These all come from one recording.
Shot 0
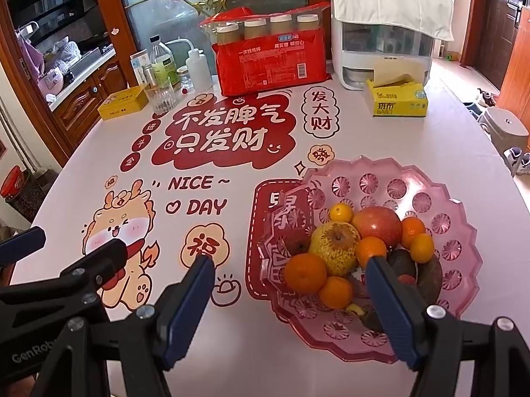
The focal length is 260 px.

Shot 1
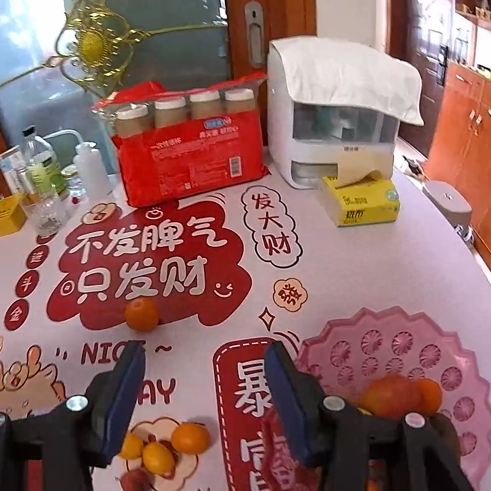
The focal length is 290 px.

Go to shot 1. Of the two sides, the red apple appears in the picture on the right.
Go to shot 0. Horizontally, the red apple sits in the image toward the right.
